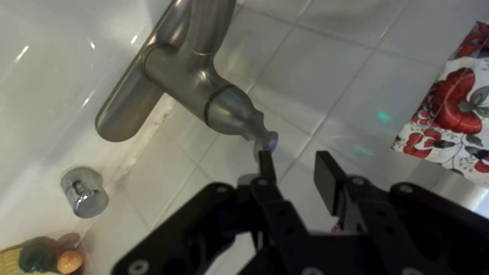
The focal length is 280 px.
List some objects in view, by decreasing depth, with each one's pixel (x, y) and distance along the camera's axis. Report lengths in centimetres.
white sink: [60, 61], 32.6 cm
brushed metal faucet: [178, 59], 28.9 cm
red floral towel: [449, 128], 16.0 cm

